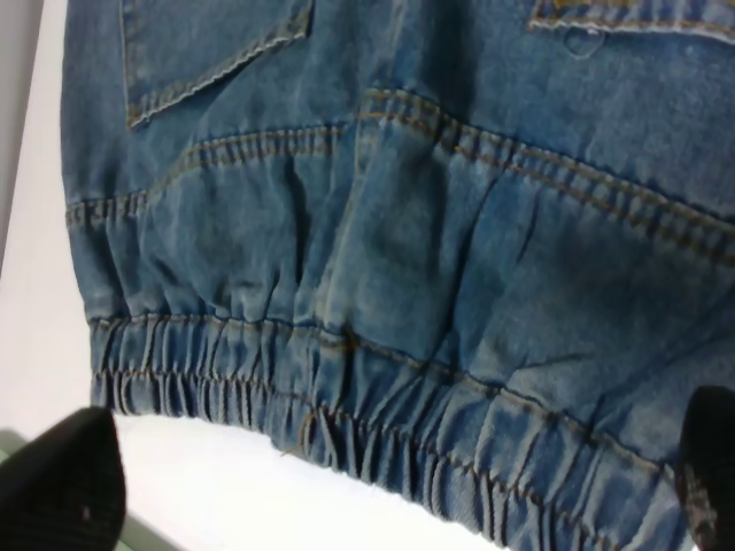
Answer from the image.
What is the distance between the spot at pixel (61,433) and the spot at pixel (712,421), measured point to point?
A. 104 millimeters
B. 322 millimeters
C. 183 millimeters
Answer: A. 104 millimeters
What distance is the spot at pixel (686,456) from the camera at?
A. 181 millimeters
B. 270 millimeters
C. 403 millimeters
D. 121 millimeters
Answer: D. 121 millimeters
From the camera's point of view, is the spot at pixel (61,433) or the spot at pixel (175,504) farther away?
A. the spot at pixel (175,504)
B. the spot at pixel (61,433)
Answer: A. the spot at pixel (175,504)
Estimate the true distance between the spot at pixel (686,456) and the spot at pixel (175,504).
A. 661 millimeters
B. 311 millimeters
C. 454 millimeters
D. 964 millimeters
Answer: B. 311 millimeters
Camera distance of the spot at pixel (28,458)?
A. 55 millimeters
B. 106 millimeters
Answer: B. 106 millimeters
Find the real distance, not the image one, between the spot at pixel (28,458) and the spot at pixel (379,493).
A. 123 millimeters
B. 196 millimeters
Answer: B. 196 millimeters
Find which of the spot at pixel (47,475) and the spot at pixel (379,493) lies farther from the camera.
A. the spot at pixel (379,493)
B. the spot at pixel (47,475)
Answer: A. the spot at pixel (379,493)
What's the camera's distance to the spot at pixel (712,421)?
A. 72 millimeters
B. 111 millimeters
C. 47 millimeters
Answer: B. 111 millimeters
